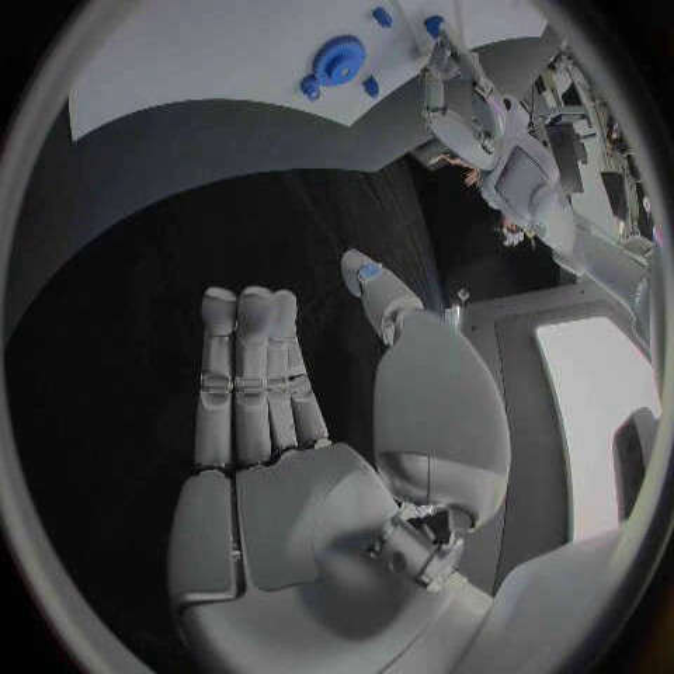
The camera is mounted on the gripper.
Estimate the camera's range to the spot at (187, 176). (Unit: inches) I'd say 7.1 in.
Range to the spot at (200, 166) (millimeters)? Approximately 183 mm.
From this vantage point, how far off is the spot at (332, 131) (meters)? 0.285 m.
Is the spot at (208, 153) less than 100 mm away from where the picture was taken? No
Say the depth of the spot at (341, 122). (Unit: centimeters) 26.1 cm or so.
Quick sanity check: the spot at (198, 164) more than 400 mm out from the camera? No
